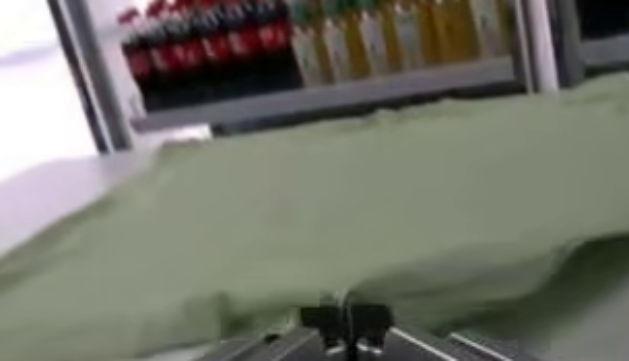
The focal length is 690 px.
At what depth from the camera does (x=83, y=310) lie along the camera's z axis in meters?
0.467

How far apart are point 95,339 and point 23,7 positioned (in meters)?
2.369

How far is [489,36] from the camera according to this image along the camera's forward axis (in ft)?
3.905

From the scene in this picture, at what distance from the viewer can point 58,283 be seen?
1.745 ft

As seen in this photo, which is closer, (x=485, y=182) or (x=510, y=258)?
(x=510, y=258)

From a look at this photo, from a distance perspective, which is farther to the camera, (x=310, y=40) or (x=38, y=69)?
(x=38, y=69)

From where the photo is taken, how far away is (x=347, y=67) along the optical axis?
1.326m

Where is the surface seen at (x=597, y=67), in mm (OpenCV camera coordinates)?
(486, -195, 1160)

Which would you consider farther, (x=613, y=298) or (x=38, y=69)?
(x=38, y=69)

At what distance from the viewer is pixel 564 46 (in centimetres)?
109.3

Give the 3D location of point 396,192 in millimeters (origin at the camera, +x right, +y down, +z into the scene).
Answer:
(63, 9, 524)

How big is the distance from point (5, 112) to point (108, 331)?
2.560 meters

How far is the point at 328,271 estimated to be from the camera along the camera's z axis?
41.5 cm

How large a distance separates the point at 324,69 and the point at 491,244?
99.1cm

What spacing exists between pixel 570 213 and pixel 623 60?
915 millimetres

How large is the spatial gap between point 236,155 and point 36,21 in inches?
80.56

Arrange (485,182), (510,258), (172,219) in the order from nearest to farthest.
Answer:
(510,258) → (485,182) → (172,219)

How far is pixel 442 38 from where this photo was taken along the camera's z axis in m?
1.235

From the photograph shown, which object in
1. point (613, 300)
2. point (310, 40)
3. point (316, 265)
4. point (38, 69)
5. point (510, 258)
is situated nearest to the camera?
point (613, 300)

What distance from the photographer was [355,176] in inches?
23.05

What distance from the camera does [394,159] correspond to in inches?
23.50

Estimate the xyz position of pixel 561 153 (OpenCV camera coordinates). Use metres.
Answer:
(0.185, -0.020, 0.507)

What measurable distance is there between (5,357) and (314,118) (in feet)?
3.828
